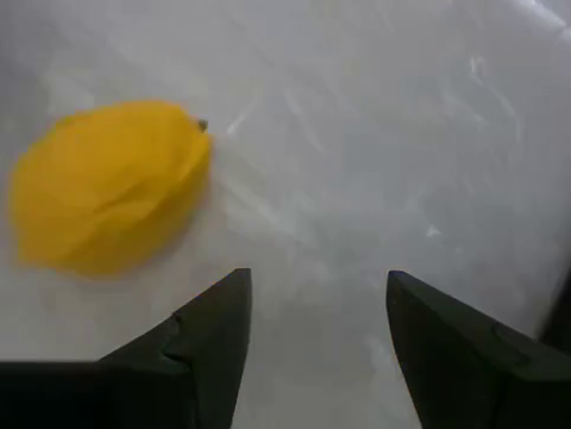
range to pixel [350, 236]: 16.7 centimeters.
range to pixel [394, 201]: 17.3 centimeters.
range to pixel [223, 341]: 7.4 centimeters.
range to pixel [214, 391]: 6.9 centimeters.
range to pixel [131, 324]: 14.8 centimeters.
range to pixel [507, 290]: 17.4 centimeters.
